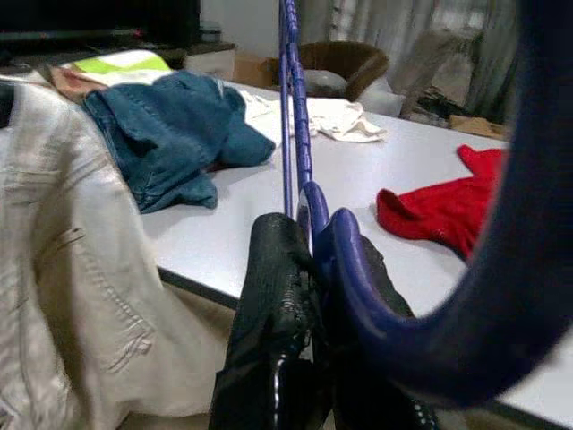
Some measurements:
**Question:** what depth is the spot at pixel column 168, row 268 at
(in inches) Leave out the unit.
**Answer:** 13.1

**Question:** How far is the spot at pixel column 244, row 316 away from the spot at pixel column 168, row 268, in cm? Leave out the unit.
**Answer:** 28.9

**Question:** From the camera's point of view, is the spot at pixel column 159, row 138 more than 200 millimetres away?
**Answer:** Yes.

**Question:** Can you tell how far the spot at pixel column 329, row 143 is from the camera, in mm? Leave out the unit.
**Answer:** 651

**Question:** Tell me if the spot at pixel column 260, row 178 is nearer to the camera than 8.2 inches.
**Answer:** No.

